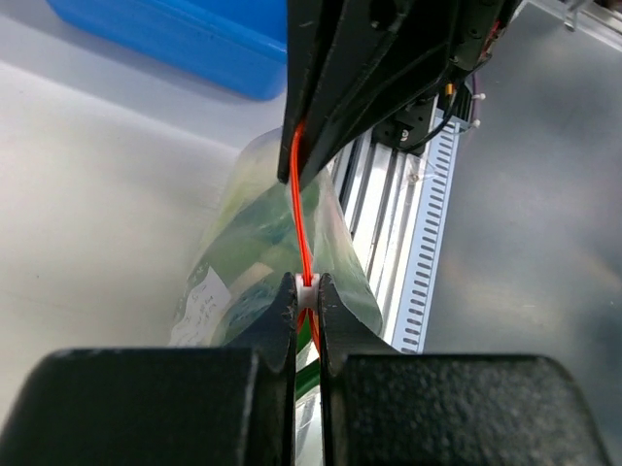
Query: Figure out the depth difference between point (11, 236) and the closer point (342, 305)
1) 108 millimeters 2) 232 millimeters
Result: 2
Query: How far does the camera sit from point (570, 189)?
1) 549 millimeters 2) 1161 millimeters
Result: 1
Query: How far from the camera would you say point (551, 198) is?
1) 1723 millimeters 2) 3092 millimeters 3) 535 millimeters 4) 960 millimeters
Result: 3
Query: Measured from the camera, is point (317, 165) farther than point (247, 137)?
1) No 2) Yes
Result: 1
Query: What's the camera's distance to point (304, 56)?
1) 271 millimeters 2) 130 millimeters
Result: 2
